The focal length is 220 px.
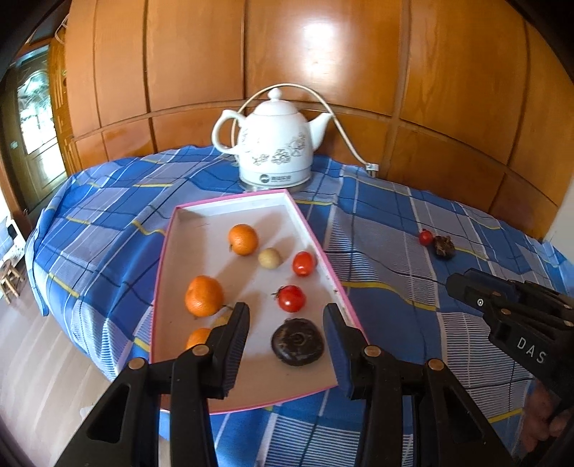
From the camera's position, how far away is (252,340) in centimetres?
19.9

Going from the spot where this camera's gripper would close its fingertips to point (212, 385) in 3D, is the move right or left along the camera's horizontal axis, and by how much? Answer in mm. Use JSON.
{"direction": "left", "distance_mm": 26}

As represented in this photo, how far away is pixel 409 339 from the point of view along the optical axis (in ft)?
0.637

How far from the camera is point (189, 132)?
1.931 ft

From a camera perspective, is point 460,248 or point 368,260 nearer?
point 368,260

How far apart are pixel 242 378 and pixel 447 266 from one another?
1.102 ft

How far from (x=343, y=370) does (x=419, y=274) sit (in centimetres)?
26.1

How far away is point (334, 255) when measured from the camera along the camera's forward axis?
28.9 centimetres

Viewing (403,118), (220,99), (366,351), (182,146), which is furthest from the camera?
(182,146)

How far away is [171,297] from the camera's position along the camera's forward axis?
0.746 ft

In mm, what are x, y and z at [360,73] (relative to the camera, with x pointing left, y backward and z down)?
(-174, -366, -409)

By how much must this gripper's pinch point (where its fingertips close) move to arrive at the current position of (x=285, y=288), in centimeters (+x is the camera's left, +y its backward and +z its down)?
(0.0, -8.9, 0.3)

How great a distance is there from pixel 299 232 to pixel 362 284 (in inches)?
4.70

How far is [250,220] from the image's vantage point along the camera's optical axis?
0.341 metres

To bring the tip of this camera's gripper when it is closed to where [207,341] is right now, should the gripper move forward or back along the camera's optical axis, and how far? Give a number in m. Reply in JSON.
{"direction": "back", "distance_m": 0.041}

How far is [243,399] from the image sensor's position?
0.511 ft

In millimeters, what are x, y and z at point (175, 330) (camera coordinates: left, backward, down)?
(115, -200, 84)

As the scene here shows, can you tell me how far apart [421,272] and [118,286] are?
0.425 m

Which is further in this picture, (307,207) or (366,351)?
(307,207)

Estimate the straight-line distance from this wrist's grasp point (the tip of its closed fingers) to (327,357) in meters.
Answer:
0.096

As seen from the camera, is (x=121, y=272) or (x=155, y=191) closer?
(x=121, y=272)

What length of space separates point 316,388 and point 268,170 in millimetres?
345

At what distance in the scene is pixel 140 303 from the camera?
217 mm

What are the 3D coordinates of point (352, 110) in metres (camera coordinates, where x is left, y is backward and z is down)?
(-0.163, -0.440, -0.341)

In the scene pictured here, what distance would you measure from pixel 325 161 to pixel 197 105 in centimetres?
42.0

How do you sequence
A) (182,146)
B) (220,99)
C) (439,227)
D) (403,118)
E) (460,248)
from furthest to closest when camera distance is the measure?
1. (182,146)
2. (220,99)
3. (403,118)
4. (439,227)
5. (460,248)

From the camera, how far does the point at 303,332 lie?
18.1 centimetres
